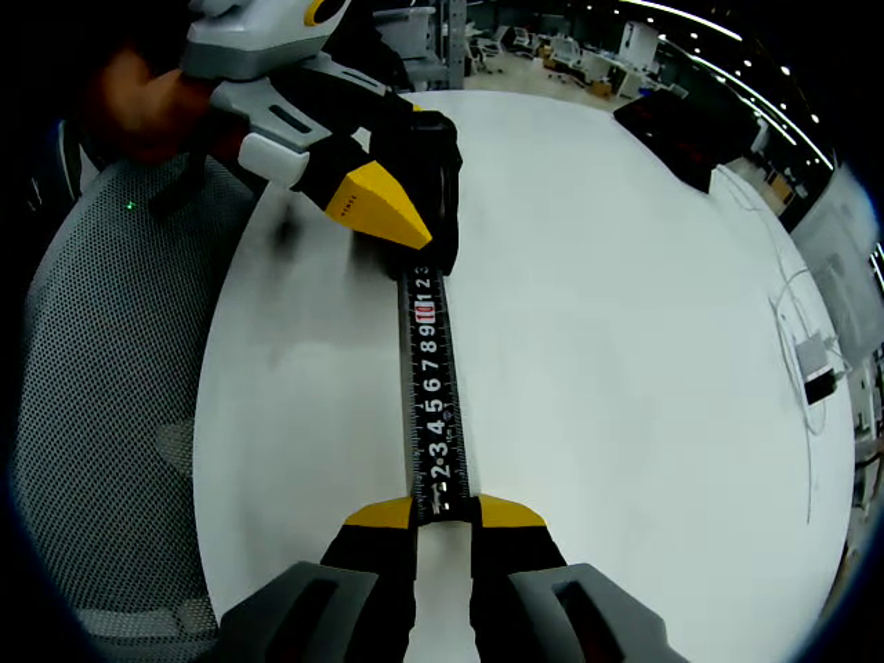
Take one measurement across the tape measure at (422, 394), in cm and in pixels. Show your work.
True size ≈ 2.2 cm
Opposite edges: (405, 396), (456, 391)
Apparent size = √((456 − 405)² + (396 − 391)²) = 51 px
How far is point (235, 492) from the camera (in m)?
0.119
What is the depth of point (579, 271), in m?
0.167
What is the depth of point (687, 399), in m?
0.135
